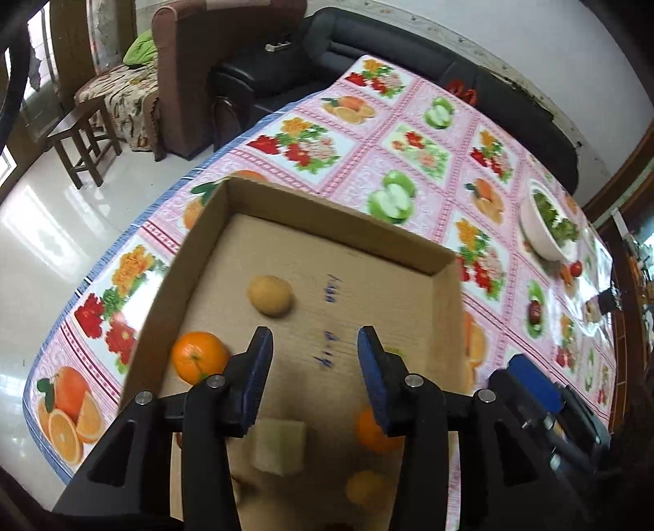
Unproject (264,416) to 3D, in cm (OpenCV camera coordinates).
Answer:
(-3.3, 9.6, 14.1)

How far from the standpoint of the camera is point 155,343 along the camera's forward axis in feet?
0.421

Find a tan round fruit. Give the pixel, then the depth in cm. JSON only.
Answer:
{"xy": [271, 294], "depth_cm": 16.2}

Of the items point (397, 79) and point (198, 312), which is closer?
point (198, 312)

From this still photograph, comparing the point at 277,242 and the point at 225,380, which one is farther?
the point at 277,242

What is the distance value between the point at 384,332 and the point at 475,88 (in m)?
1.379

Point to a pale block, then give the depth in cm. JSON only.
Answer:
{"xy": [282, 447], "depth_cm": 11.1}

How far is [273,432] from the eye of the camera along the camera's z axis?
11.4cm

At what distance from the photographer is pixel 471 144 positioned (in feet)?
1.089

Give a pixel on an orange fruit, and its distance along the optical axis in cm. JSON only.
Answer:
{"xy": [373, 431], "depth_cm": 12.6}

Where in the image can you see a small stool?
(76,121)

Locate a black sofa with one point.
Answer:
[368,37]

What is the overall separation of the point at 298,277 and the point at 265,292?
0.036 meters

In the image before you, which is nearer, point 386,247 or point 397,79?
point 386,247

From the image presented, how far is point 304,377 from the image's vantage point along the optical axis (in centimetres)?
15.8

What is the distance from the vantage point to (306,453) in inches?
5.27

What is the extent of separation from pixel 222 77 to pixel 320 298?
48.40 inches

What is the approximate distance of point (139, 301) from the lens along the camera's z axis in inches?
6.17

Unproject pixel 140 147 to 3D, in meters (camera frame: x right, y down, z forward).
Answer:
(-1.125, -0.778, 1.204)

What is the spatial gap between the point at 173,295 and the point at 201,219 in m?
0.055

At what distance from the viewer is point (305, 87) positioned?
106.6 cm

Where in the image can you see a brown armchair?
(204, 49)

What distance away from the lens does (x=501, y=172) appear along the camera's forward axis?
329 millimetres
